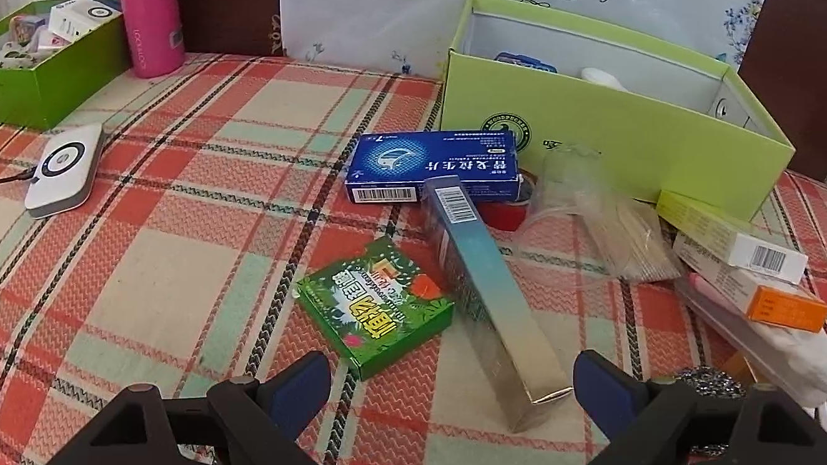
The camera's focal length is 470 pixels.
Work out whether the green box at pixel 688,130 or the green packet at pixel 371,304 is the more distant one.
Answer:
the green box
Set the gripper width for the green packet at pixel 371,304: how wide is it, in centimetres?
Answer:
6.2 cm
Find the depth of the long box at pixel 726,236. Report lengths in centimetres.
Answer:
23.7 cm
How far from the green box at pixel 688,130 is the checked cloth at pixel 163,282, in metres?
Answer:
0.359 m
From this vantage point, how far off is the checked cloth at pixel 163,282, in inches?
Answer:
9.3 in
